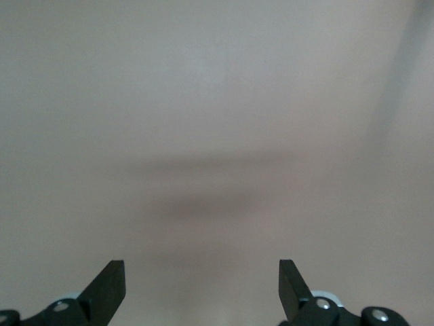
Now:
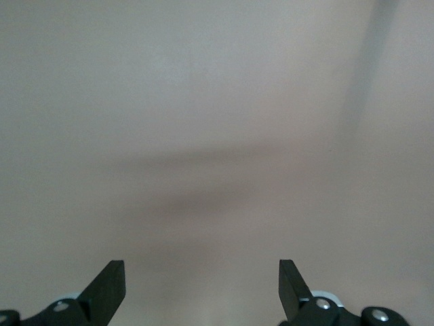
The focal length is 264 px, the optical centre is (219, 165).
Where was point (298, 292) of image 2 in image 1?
on the gripper
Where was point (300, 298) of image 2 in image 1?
on the gripper
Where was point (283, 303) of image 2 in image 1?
on the gripper
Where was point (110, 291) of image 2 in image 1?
on the gripper
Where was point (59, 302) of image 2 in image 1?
on the gripper
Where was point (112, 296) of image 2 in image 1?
on the gripper
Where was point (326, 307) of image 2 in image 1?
on the gripper
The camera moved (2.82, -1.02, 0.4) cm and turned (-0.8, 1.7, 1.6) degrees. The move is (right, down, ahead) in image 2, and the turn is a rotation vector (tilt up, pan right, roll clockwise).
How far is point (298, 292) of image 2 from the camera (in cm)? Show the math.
In image 1: it moves with the camera, so can't triangulate
Estimated depth ≈ 11.6 cm
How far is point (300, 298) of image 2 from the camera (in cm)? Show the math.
In image 1: it moves with the camera, so can't triangulate
Estimated depth ≈ 11.2 cm
